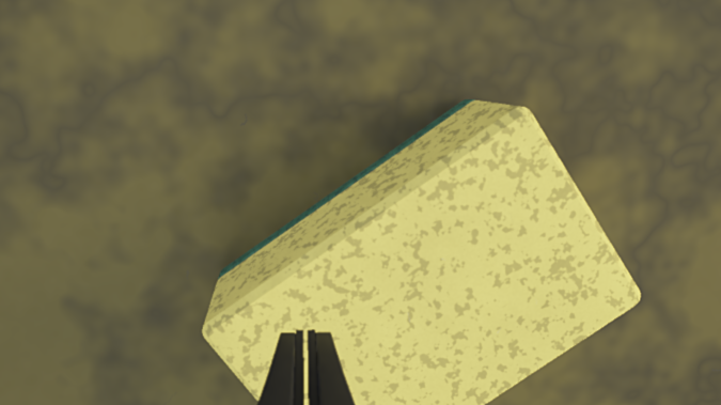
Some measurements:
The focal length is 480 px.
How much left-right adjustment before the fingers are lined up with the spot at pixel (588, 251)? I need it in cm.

For the spot at pixel (588, 251): 7.5 cm right.

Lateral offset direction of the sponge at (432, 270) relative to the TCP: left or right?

For the sponge at (432, 270), it's right.

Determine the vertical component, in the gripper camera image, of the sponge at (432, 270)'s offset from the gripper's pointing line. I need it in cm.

A correction of 1.3 cm up.

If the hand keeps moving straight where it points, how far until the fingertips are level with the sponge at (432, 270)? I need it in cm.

Approximately 1.5 cm.

